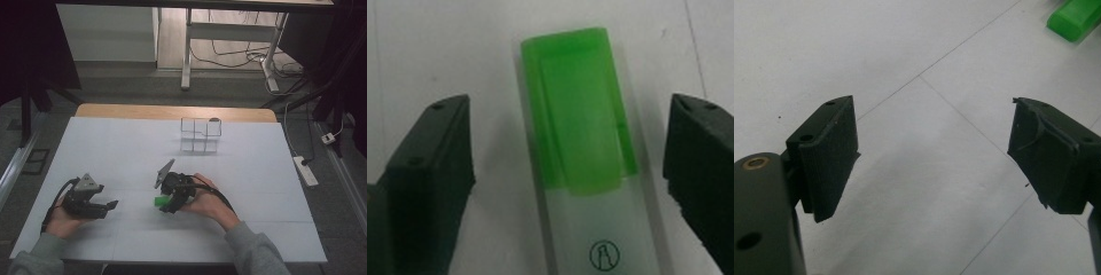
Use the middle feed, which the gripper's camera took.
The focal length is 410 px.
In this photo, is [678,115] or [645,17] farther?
[645,17]

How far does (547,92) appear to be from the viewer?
0.332ft

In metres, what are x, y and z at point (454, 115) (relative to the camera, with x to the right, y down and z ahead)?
(-0.020, -0.005, 0.081)

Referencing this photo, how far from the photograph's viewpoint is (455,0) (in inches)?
4.56

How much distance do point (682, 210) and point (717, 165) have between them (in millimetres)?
23

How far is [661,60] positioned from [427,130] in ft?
0.234

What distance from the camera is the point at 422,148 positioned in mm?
69

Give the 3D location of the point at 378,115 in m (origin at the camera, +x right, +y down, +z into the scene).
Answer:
(-0.048, -0.006, 0.113)

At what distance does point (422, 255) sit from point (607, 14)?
8.3cm

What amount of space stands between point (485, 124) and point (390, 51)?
0.116ft

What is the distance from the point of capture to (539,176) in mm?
113

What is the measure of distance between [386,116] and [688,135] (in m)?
0.080

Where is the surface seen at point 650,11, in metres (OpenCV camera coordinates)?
(0.029, -0.037, 0.117)

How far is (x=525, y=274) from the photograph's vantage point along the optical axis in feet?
0.364

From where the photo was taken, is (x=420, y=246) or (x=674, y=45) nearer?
(x=420, y=246)

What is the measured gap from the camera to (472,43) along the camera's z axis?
115 mm

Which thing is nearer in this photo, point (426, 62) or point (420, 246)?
point (420, 246)

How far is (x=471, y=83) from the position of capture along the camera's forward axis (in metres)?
0.114

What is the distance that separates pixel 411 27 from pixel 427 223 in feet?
0.227

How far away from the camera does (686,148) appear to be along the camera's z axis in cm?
8.4

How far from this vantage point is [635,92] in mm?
115
